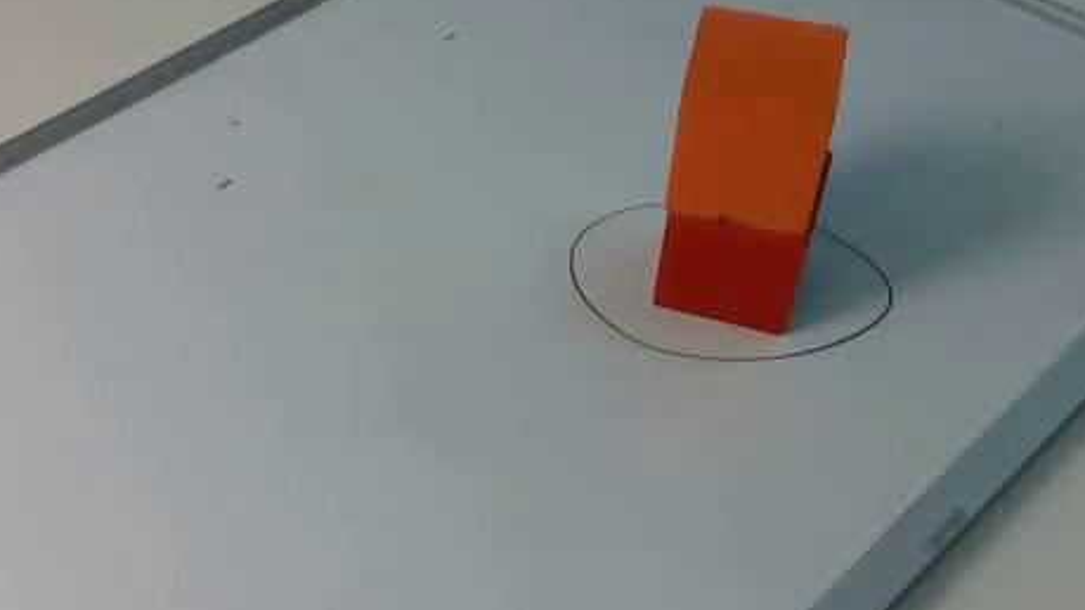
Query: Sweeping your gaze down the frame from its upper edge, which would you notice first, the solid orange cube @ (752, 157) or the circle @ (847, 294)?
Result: The solid orange cube.
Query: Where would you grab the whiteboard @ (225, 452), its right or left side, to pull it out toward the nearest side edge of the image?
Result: Left.
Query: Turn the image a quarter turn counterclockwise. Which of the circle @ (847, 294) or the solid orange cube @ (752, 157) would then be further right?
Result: The circle.
